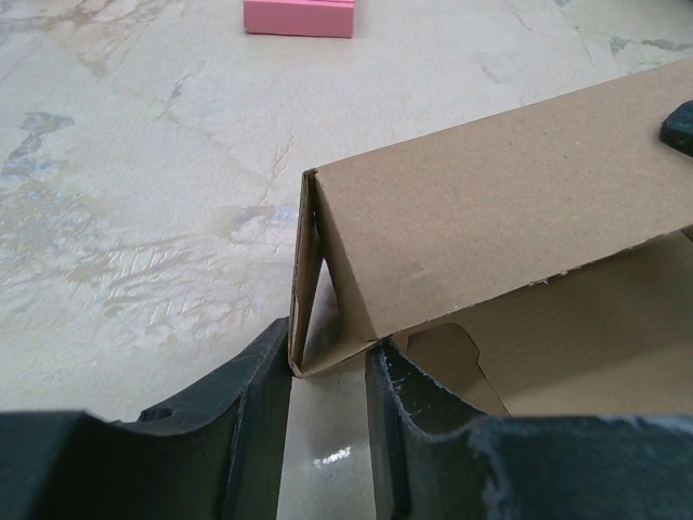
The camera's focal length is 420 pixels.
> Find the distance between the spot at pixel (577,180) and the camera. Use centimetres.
approx. 10.9 centimetres
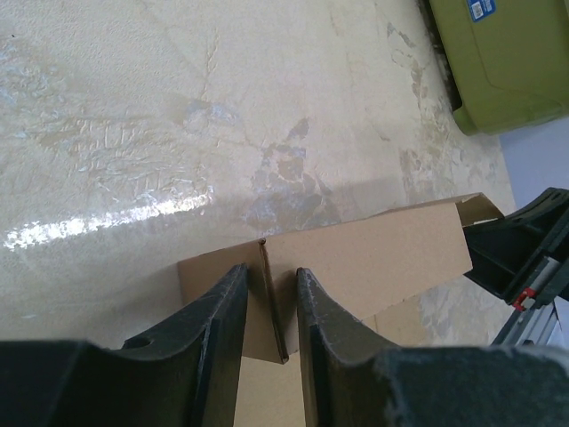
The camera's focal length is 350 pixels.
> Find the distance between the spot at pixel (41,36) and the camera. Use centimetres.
approx. 18.0 centimetres
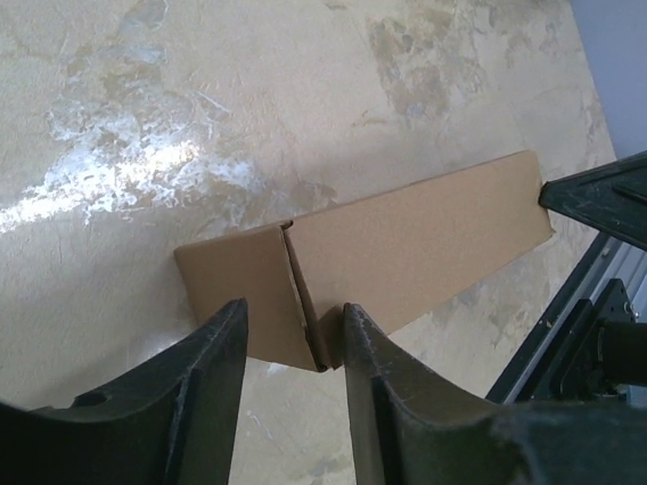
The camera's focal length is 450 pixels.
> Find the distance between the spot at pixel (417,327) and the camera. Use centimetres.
approx. 31.2 centimetres
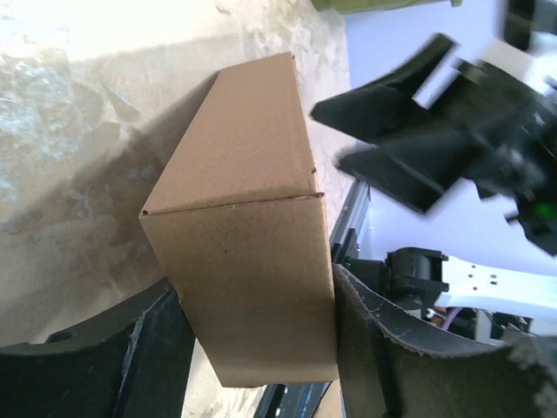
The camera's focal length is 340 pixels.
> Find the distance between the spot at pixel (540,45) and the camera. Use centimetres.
approx. 21.4 centimetres
